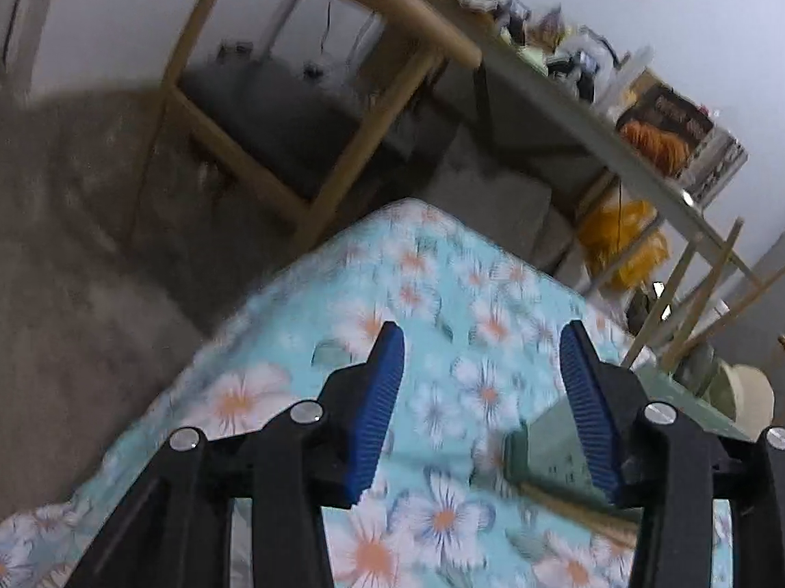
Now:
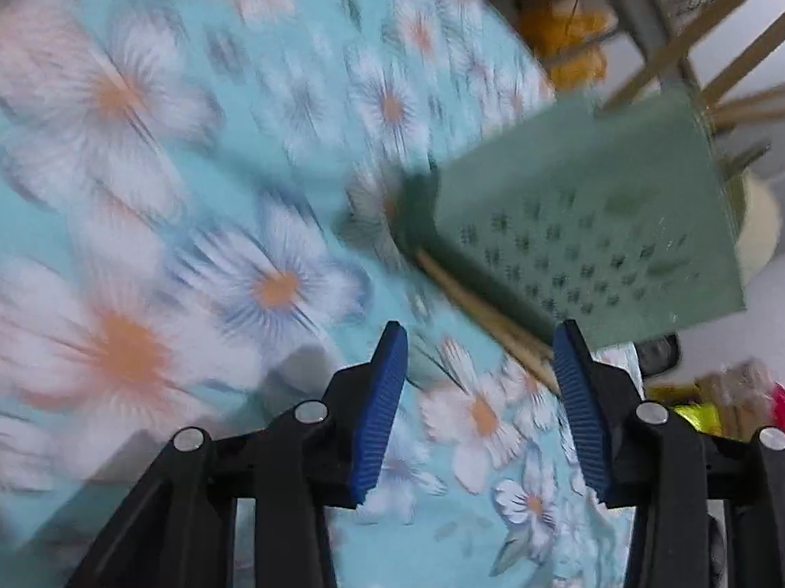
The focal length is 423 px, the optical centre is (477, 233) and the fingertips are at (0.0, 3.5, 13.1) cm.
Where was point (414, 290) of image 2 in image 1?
[523, 507]
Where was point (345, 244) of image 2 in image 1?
[476, 489]
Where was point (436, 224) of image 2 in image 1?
[529, 464]
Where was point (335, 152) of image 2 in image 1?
[461, 438]
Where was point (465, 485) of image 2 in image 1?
out of view
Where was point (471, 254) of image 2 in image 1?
[557, 478]
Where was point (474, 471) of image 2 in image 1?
out of view
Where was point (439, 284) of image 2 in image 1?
[540, 500]
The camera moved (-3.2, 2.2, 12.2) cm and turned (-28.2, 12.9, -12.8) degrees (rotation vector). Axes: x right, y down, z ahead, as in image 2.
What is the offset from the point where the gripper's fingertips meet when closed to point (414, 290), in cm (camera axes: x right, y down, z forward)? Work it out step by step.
Same point in image 1: (523, 507)
Lens distortion: too large to triangulate
Depth ~ 18.2 cm
Right of the camera = (x - centre x) * depth / focal length = (414 - 477) * 18.2 / 423 = -2.7 cm
Down from the camera = (y - centre y) * depth / focal length = (290 - 233) * 18.2 / 423 = 2.5 cm
Offset = (right, down, depth) - fingertips = (-2.7, 2.5, 18.2) - (0.0, 3.5, 13.1) = (-2.7, -1.0, 5.1) cm
If I closed now, would that point be between the fingertips? no
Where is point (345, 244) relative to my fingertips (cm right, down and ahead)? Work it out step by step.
Same point in image 1: (476, 489)
Lens distortion: too large to triangulate
Depth ~ 15.7 cm
Right of the camera ~ -5.1 cm
Down from the camera ~ 0.4 cm
Offset = (right, down, depth) - fingertips = (-5.1, 0.4, 15.7) - (0.0, 3.5, 13.1) = (-5.1, -3.1, 2.6) cm
If I closed now, would that point be between the fingertips? no
